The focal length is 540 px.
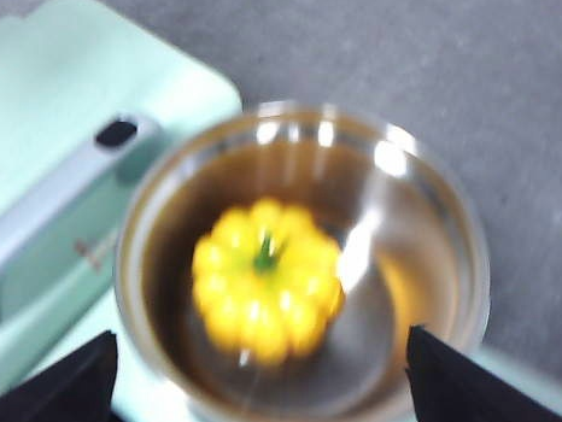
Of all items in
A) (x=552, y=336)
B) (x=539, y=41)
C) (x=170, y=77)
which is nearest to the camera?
(x=170, y=77)

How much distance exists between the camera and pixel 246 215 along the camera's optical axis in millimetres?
279

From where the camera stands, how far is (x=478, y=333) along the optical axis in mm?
215

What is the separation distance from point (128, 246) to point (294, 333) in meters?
0.090

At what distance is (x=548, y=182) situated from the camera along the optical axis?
0.415 m

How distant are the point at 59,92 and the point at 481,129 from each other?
0.311 meters

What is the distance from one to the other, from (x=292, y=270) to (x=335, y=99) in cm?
22.1

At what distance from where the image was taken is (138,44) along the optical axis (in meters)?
0.349

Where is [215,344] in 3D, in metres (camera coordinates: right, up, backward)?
(-0.033, -0.067, -0.271)

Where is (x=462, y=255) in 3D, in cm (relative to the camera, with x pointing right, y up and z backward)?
(7.6, -1.9, -23.3)

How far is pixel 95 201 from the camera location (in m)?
0.288

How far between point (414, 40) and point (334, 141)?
260 mm

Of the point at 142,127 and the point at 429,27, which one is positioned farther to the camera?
the point at 429,27

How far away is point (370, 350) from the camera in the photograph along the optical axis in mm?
279

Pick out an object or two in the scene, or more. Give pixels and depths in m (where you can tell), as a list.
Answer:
- steel handle [47,236]
- pumpkin [265,279]: 0.261 m

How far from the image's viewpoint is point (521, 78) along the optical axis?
0.460 m

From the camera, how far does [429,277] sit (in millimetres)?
252
